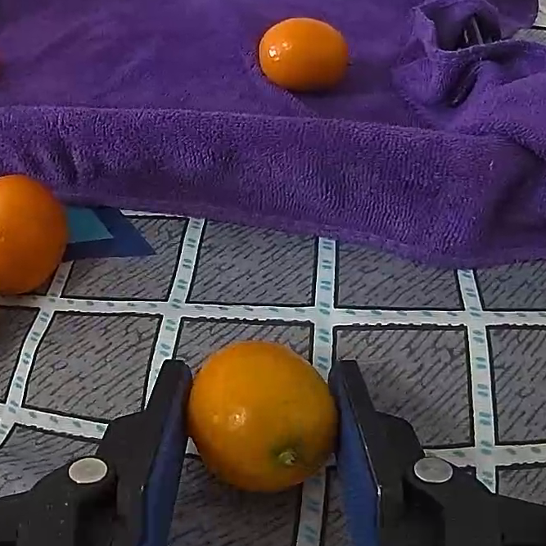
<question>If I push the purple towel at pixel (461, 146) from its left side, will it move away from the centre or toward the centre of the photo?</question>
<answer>away from the centre</answer>
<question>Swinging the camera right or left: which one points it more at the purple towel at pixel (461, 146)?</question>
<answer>right</answer>
